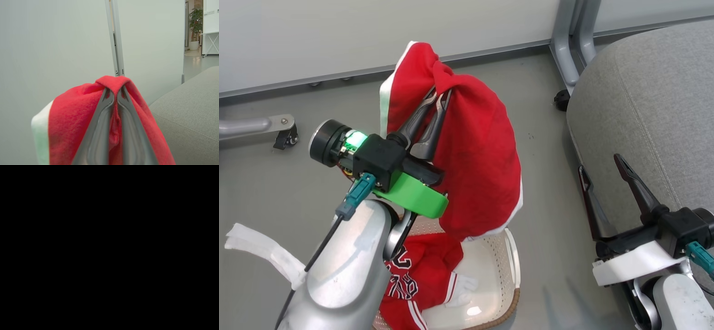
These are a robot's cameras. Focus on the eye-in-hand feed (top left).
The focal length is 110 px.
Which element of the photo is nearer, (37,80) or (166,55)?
(37,80)

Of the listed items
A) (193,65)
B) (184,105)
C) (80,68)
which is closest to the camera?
(184,105)

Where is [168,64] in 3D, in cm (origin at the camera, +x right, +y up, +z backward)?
(55.5, 16.4, -103.3)

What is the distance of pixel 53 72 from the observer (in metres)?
0.509

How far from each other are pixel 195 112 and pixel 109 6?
66.2cm

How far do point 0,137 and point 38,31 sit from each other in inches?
17.63

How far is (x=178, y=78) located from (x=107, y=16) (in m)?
1.028

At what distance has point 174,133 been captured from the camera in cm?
42.0

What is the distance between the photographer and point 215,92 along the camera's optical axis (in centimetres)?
52.4

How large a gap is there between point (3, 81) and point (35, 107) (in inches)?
6.02

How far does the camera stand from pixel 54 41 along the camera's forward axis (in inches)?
19.22

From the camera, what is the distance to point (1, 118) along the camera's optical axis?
427 millimetres

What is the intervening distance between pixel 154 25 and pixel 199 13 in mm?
4143

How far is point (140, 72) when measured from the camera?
83.2cm

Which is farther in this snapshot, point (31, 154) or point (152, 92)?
point (152, 92)

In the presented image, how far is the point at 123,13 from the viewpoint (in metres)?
0.648

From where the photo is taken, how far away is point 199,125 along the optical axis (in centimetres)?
38.4

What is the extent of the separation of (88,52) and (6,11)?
0.348 m

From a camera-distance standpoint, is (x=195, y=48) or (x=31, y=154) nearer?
(x=31, y=154)

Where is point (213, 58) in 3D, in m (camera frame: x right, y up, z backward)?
(2.607, 0.596, -2.653)

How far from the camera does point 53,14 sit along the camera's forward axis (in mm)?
464

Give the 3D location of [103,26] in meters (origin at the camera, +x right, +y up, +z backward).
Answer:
(-0.032, 0.304, -0.606)

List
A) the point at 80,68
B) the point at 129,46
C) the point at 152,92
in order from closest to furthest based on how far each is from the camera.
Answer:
the point at 80,68 → the point at 129,46 → the point at 152,92
